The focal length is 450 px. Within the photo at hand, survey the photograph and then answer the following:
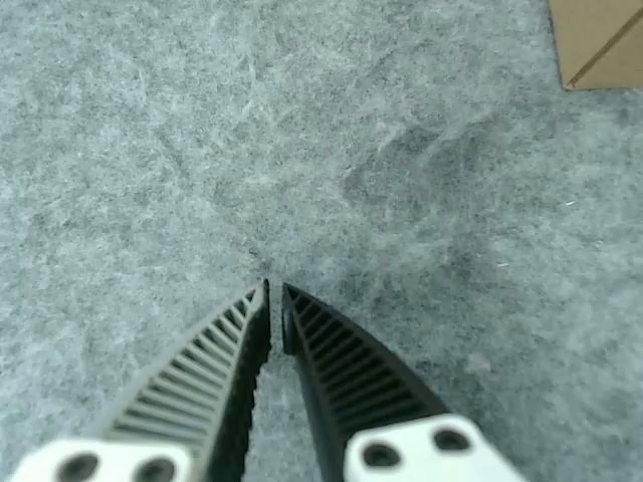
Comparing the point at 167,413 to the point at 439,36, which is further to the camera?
the point at 439,36

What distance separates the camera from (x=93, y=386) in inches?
5.89

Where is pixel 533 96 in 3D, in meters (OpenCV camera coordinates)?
(0.074, -0.052, 0.159)

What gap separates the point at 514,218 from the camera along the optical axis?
0.15 m

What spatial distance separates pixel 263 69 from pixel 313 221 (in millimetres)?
59

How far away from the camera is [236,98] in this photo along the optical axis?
16.6 cm

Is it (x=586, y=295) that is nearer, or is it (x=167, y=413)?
(x=167, y=413)

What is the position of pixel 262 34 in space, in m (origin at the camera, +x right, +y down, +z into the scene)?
(-0.021, -0.078, 0.167)

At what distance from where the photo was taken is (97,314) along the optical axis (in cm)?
15.4

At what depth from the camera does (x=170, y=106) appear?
16.6 centimetres

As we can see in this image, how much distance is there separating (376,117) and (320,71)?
0.03m

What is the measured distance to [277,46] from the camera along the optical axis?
0.544 feet

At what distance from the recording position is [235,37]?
167mm

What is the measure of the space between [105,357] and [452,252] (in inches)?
4.77

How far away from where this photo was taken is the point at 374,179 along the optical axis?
0.15 metres

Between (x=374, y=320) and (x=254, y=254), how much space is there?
46 millimetres
